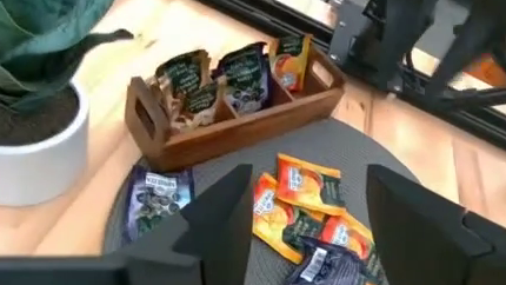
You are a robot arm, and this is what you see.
Operator: To get the white pot at pixel (21,174) to the dark sachet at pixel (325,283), which way does it have to go in the frame: down or up?
Robot: down
Operator: Horizontal direction for moving the dark sachet to the white pot at pixel (21,174)? (left/right)
Robot: left
Operator: Moving the gripper 0.25 m ahead, are its fingertips left short of the white pot at pixel (21,174)? (Y/N)
Robot: N
